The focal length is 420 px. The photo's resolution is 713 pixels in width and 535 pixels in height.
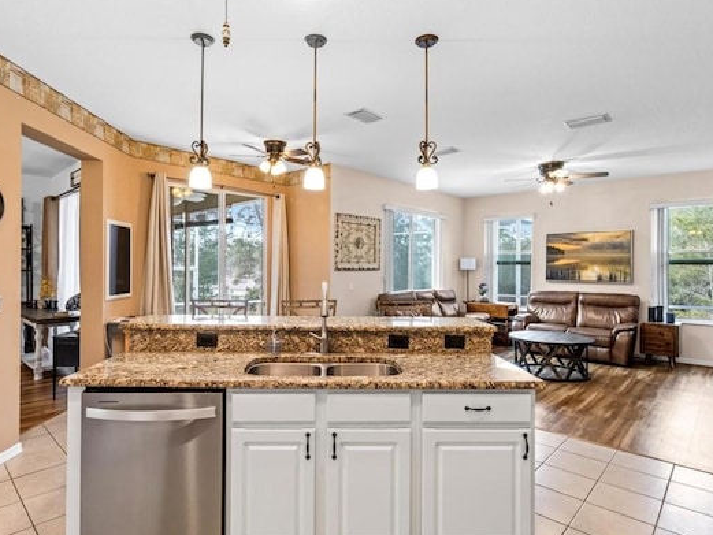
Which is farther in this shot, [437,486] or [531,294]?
[531,294]

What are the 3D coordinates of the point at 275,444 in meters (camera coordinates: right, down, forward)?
(-0.36, 0.79, 1.85)

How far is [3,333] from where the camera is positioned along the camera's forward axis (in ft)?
9.42

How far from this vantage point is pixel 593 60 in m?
3.05

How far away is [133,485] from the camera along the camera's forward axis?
69.5 inches

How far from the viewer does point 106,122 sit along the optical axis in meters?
4.16

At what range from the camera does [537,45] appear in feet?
9.28

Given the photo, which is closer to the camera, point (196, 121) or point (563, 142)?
point (196, 121)

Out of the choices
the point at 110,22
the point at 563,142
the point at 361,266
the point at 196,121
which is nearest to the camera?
the point at 110,22

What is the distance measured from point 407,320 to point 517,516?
119 cm

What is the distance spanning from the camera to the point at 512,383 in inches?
74.8

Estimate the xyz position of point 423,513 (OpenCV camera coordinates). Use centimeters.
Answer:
(30, 111, 190)

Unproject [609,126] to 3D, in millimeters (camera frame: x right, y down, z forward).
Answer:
(2535, -1418, 4399)

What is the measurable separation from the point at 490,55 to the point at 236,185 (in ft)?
12.5

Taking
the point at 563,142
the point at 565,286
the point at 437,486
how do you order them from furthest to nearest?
the point at 565,286 > the point at 563,142 > the point at 437,486

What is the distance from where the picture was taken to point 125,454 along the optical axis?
176 cm

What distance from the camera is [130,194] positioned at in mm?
4656

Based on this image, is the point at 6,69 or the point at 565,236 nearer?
the point at 6,69

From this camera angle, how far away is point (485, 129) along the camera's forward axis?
14.6ft

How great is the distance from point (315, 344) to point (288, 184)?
166 inches

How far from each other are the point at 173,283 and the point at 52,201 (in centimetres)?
258

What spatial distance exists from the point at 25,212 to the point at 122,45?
4.77 m

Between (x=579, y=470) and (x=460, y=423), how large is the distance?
1.69 metres
